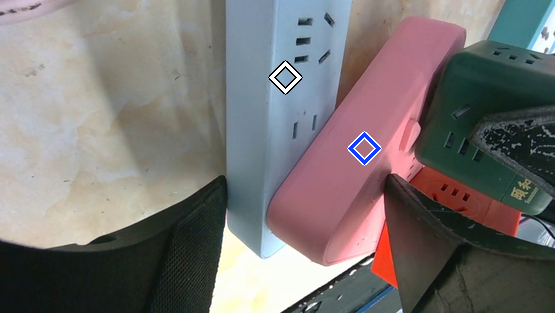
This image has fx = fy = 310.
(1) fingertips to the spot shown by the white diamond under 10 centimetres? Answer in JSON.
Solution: {"value": true}
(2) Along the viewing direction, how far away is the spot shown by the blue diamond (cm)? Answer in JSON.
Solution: {"value_cm": 12.7}
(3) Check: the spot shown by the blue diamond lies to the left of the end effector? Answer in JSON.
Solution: {"value": false}
